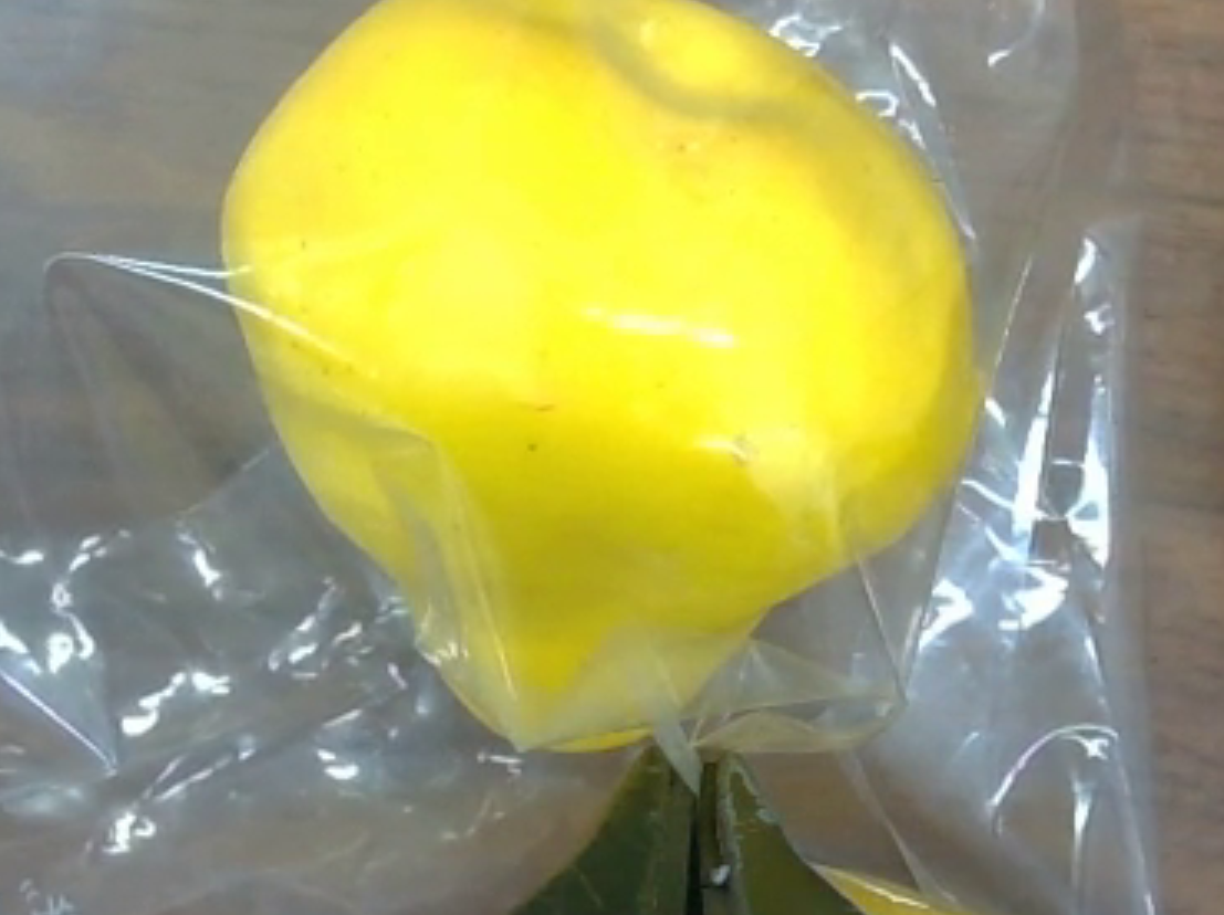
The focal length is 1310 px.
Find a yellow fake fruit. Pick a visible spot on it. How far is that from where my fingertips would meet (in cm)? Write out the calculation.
Where the fingertips would meet: at (694, 778), depth: about 14.9 cm
Yellow fake fruit: at (602, 293), depth: about 11.8 cm
Ahead = object depth - fingertip depth = 11.8 - 14.9 = -3.1 cm
Right of the fingertips: about -0.8 cm
Down from the fingertips: about -4.8 cm
Distance = sqrt(ahead^2 + right^2 + down^2) = sqrt((-3.1)^2 + (-0.8)^2 + (-4.8)^2) = 5.8 cm
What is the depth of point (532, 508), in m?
0.127
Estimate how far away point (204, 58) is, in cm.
16.2
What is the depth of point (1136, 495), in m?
0.186
